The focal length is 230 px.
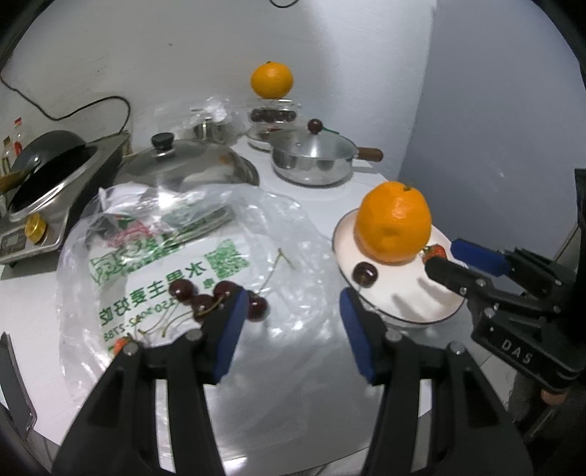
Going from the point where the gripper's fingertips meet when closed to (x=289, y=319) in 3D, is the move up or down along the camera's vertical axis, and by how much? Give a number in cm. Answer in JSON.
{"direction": "down", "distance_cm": 4.5}

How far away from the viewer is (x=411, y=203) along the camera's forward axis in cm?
21.4

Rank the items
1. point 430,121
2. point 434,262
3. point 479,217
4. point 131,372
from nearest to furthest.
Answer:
point 131,372 < point 434,262 < point 479,217 < point 430,121

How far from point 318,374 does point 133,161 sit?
0.419m

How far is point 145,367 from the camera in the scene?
6.0 cm

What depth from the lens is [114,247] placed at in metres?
0.219

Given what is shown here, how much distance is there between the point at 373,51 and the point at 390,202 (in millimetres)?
629

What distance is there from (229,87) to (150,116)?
0.238 meters

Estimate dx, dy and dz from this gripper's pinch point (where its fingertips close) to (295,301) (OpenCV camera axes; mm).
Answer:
(3, 27, 80)

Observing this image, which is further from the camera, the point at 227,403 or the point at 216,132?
the point at 216,132

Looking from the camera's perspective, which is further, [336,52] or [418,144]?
[418,144]

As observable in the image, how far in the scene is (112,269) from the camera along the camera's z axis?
20.9 centimetres

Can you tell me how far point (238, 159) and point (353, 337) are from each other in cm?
37.3

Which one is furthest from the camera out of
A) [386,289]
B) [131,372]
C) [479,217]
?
[479,217]

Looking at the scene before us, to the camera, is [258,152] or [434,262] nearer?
[434,262]

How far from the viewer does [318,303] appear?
7.84 inches

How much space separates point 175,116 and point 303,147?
1.348ft

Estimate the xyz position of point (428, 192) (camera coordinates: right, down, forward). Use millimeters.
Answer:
(452, -148, 631)

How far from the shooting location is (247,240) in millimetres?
274

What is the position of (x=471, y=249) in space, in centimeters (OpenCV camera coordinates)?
(14.9, 1.0, 14.2)

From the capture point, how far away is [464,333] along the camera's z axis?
0.639 feet

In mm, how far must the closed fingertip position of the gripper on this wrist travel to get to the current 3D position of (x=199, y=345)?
69

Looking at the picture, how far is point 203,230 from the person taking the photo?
27.7cm

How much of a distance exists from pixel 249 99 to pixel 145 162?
0.272m

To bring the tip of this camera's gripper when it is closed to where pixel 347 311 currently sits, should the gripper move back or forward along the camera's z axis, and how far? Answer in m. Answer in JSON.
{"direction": "back", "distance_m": 0.027}

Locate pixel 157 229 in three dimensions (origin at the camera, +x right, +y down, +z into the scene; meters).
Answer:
(-0.164, -0.010, 0.239)

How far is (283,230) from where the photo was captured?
23.4 centimetres
